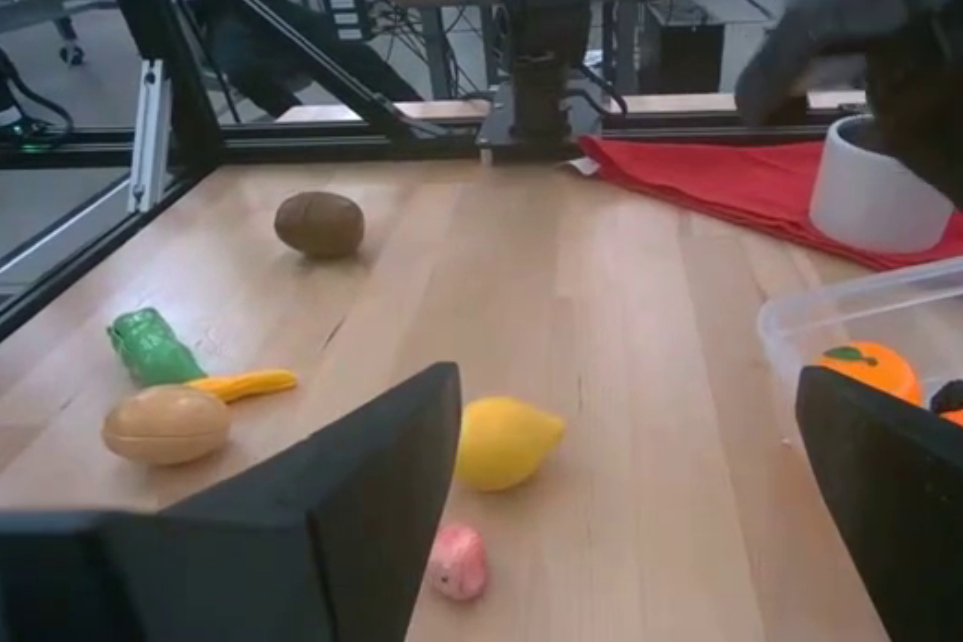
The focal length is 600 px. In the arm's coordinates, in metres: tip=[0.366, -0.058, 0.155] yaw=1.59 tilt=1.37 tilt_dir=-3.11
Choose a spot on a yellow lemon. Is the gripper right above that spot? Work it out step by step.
Yellow lemon: pixel (510, 432)
Spot straight below the gripper: below the image
Gap right in the image ~ -0.041 m
Gap up in the image ~ 0.119 m
Image right, in the arm's axes = (cos(yaw), sin(yaw)) = (cos(1.59), sin(1.59)) = (-0.019, 1.000)
Image up, in the arm's axes = (-sin(yaw), cos(yaw)) = (-1.000, -0.019)
Move = gap right * image right + gap up * image up = -0.041 * (-0.019, 1.000) + 0.119 * (-1.000, -0.019) = (-0.118, -0.043) m
New position = tip + move = (0.366, -0.058) + (-0.118, -0.043) = (0.248, -0.101) m
Distance to move = sqrt((-0.118)**2 + (-0.043)**2) = 0.126 m
Lined up (within 0.02 m)? 0.126 >= 0.02, so no
